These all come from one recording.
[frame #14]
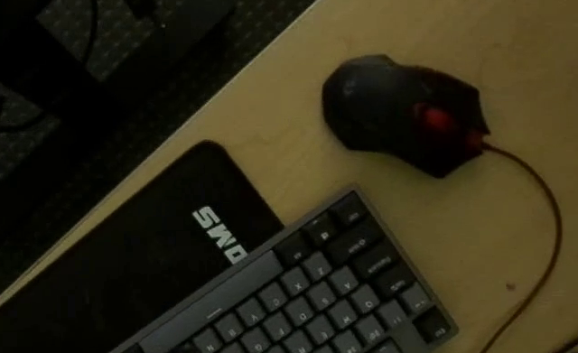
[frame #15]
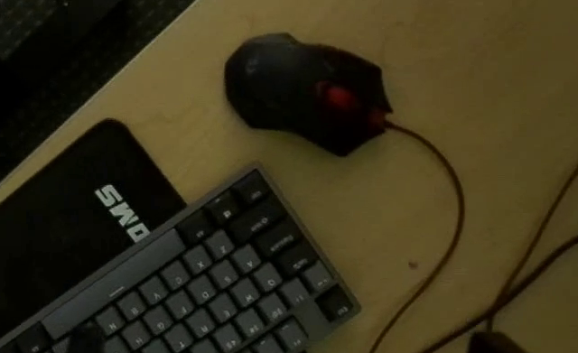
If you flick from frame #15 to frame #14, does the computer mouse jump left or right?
Right.
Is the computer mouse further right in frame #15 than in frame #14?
No.
